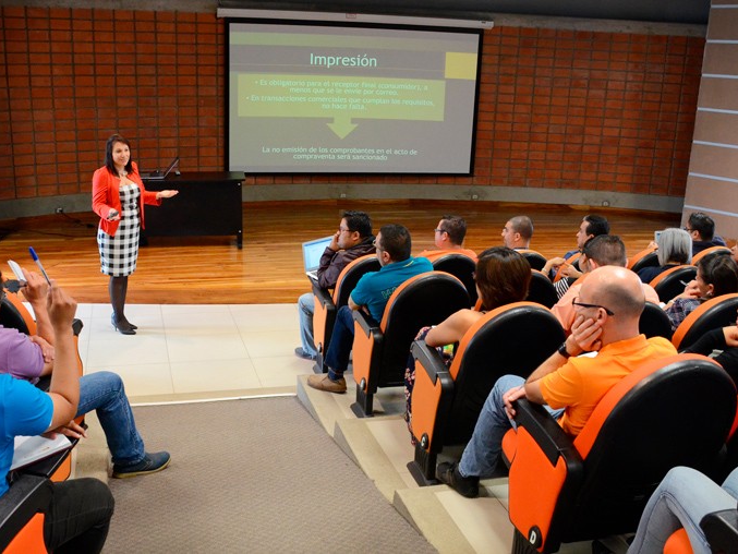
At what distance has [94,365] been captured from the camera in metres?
4.67

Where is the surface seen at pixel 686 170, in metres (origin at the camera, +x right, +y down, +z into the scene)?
(3.90, -1.31, 10.13)

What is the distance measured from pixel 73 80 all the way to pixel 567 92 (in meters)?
5.74

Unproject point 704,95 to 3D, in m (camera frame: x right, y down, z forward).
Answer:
(3.47, -1.88, 8.51)

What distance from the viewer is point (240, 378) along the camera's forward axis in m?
4.54

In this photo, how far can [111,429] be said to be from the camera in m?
3.01

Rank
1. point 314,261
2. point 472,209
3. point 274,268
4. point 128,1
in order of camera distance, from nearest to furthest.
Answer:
point 314,261, point 274,268, point 128,1, point 472,209

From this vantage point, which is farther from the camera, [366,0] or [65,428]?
[366,0]

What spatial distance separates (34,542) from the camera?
77.2 inches

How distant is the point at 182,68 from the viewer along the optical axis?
28.6 ft

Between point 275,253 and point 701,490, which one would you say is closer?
point 701,490

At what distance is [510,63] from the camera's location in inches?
383

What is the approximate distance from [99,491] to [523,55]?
8.53 m

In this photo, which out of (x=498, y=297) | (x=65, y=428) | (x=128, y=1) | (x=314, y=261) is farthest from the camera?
(x=128, y=1)

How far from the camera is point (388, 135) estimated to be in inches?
379

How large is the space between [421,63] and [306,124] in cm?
152

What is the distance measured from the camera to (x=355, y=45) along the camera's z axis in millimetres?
9167

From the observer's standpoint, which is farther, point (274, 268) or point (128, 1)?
point (128, 1)

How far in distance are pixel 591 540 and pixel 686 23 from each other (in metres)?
8.75

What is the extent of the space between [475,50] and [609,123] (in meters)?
1.92

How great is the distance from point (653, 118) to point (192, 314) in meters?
6.75

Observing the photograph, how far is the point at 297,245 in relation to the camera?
7.77 meters

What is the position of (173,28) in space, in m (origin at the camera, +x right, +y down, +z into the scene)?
(-2.10, -2.67, 8.57)
